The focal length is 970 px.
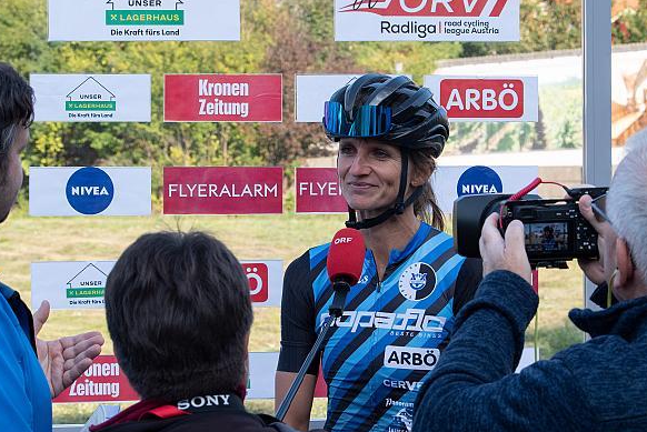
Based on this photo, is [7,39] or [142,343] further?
[7,39]

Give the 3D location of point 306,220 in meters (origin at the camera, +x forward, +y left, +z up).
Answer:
(4.75, 0.08, -0.02)

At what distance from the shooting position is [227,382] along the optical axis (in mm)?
1572

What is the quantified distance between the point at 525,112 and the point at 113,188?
201 cm

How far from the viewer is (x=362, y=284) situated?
9.28ft

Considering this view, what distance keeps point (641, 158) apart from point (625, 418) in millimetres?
454

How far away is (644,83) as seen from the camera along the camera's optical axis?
339 inches

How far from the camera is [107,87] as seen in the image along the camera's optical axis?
450 centimetres

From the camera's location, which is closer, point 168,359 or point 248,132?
point 168,359

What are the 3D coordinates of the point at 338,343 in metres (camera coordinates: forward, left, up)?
(2.73, -0.04, -0.36)

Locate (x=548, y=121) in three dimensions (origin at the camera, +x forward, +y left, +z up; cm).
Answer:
(487, -113, 48)

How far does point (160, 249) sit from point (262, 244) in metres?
3.12

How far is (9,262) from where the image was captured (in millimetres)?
4922

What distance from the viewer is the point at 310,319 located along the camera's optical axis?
9.21 feet

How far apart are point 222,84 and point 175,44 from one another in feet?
0.95

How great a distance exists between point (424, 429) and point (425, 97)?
5.34ft

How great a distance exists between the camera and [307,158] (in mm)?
4768

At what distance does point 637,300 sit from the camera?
1.61m

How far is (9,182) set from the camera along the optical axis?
2.09 m

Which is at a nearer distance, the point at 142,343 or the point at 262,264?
the point at 142,343

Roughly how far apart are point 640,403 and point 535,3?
3.78 meters
